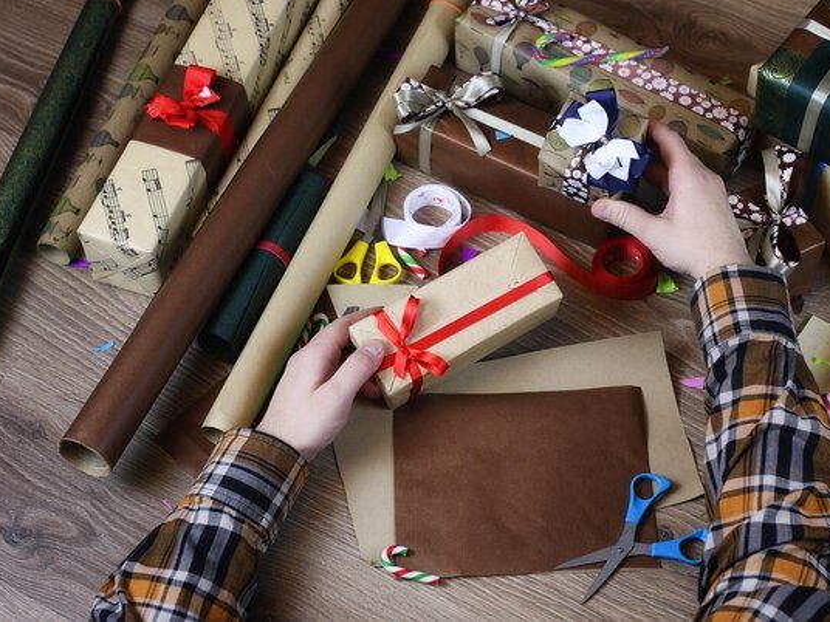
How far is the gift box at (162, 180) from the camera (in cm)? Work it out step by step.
Opposite edges: (219, 74), (104, 283)
Actual span across the view ≈ 29.5 cm
Span in pixels = √((219 − 104)² + (283 − 74)²) = 239 px
Focal length ≈ 1080 px
Depth = focal length × actual span ÷ span in pixels = 1080 × 29.5 ÷ 239 = 133.3 cm
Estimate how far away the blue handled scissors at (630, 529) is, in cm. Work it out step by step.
Opposite edges: (557, 569), (673, 484)
Actual span across the view ≈ 15.5 cm
Span in pixels = √((673 − 557)² + (569 − 484)²) = 144 px
Depth = focal length × actual span ÷ span in pixels = 1080 × 15.5 ÷ 144 = 116.2 cm
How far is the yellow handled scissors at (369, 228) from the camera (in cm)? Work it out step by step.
Opposite edges: (388, 183), (334, 281)
Actual span across the view ≈ 14.1 cm
Span in pixels = √((388 − 334)² + (281 − 183)²) = 112 px
Depth = focal length × actual span ÷ span in pixels = 1080 × 14.1 ÷ 112 = 136.0 cm
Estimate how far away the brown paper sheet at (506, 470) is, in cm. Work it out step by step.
Opposite edges: (394, 470), (649, 470)
Actual span across the view ≈ 28.7 cm
Span in pixels = 649 − 394 = 255 px
Depth = focal length × actual span ÷ span in pixels = 1080 × 28.7 ÷ 255 = 121.6 cm
